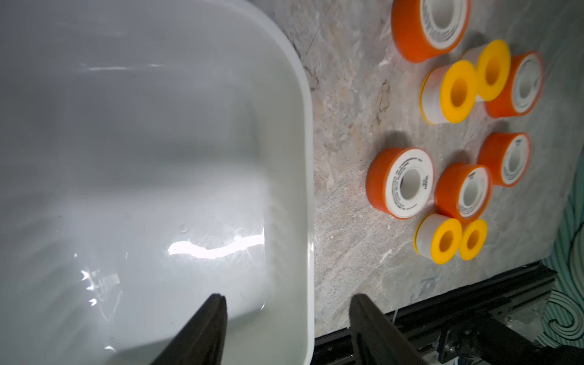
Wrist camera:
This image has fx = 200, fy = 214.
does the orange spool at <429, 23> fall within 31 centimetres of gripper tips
yes
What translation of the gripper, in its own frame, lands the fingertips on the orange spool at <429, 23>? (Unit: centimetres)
Shift 12.3 centimetres right, 12.6 centimetres up and 15.7 centimetres forward.
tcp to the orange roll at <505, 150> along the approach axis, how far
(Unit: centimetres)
19.0 centimetres from the fingertips.
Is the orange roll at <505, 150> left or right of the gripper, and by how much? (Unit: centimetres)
From here, 27.8 centimetres right.
